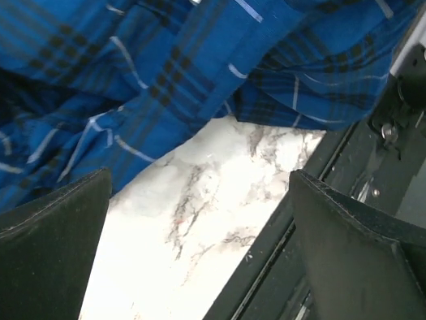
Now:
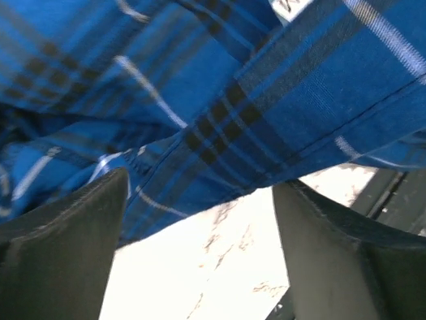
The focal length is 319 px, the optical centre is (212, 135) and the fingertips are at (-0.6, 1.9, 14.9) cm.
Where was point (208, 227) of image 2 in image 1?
[183, 188]
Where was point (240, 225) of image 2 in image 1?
[210, 185]
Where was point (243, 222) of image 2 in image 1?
[212, 182]
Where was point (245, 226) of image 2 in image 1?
[215, 186]
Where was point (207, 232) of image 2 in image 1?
[182, 193]
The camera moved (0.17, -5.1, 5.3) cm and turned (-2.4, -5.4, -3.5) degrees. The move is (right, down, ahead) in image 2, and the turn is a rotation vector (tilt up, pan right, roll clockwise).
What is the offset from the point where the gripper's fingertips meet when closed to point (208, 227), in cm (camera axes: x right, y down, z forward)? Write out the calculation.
In image 1: (183, 188)
Lens distortion: small
Without the rotation = (183, 188) rotated by (2.4, 5.4, 3.5) degrees = (210, 173)
Parallax in y = 173 - 227 = -54 px
Pixels from centre = 173 - 135 = 38 px
Depth = (focal length * move down - pixels from centre * move ahead) / parallax = (319 * (-5.1) - 38 * 5.3) / (-54) = (-1626.9 - 201.4) / (-54) = -1828.3 / (-54) = 33.9 cm
Right of the camera = (x - centre x) * depth / focal length = (208 - 212) * 33.9 / 319 = -0.4 cm
Down from the camera = (y - centre y) * depth / focal length = (227 - 135) * 33.9 / 319 = 9.8 cm
Offset = (right, down, depth) - fingertips = (-0.4, 9.8, 33.9) - (-0.6, 1.9, 14.9) = (0.2, 7.9, 19.0) cm
Is that point where the fingertips would close? no
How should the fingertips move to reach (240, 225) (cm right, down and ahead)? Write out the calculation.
In image 1: (210, 185)
Lens distortion: small
Without the rotation = (210, 185) rotated by (2.4, 5.4, 3.5) degrees = (237, 172)
Parallax in y = 172 - 225 = -53 px
Pixels from centre = 172 - 135 = 37 px
Depth = (focal length * move down - pixels from centre * move ahead) / parallax = (319 * (-5.1) - 37 * 5.3) / (-53) = (-1626.9 - 196.1) / (-53) = -1823 / (-53) = 34.4 cm
Right of the camera = (x - centre x) * depth / focal length = (240 - 212) * 34.4 / 319 = 3.0 cm
Down from the camera = (y - centre y) * depth / focal length = (225 - 135) * 34.4 / 319 = 9.7 cm
Offset = (right, down, depth) - fingertips = (3.0, 9.7, 34.4) - (-0.6, 1.9, 14.9) = (3.6, 7.8, 19.5) cm
Is that point where the fingertips would close? no
